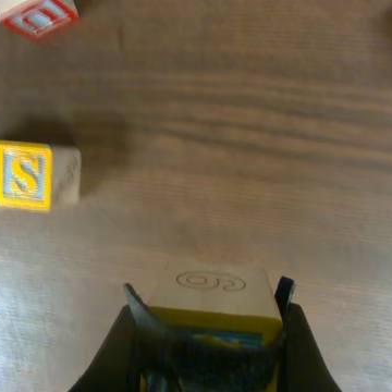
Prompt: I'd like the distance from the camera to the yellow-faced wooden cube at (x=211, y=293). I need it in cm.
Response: 8.6

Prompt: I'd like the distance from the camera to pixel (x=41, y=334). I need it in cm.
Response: 21.4

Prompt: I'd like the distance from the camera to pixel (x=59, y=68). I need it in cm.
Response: 19.5

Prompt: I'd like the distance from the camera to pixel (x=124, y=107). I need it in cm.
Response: 19.2

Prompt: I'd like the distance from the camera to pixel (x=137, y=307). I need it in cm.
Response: 7.9

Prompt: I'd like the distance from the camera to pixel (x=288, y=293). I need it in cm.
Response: 9.5

